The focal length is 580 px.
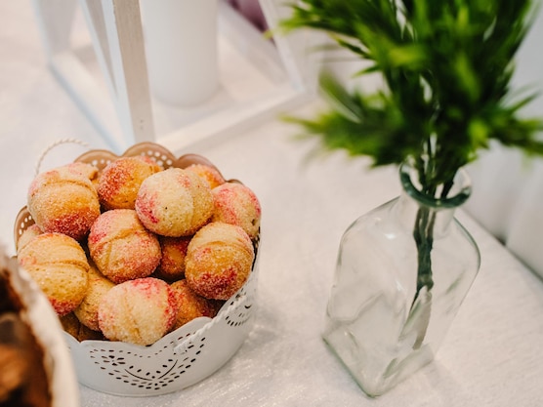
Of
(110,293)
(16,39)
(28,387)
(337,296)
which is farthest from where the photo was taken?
(16,39)

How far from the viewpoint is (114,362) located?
551 millimetres

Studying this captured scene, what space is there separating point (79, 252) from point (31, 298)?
20 cm

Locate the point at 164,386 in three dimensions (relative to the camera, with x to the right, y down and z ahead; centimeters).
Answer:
(-11, 19, 61)

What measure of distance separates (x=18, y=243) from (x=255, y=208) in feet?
0.81

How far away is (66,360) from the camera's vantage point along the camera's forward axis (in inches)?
13.2

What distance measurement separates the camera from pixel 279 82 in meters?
1.03

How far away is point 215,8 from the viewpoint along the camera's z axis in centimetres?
88

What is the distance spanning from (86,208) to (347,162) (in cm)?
31

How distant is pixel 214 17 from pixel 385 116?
0.60 metres

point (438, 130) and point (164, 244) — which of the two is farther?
point (164, 244)

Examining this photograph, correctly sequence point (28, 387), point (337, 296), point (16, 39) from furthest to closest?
point (16, 39) > point (337, 296) > point (28, 387)

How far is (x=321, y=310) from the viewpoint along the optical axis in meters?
0.72

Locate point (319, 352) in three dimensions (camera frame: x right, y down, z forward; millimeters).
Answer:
(57, 176, 680)

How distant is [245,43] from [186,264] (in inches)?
24.7

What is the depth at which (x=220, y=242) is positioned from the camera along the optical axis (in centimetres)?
55

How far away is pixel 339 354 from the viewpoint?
0.67 metres

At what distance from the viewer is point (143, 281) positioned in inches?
21.1

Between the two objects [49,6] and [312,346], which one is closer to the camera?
[312,346]

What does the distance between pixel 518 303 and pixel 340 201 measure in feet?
0.90

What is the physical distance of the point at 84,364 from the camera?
57cm

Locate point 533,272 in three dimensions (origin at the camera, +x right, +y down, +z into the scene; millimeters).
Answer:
(351, 93, 774)

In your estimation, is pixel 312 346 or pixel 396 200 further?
pixel 312 346
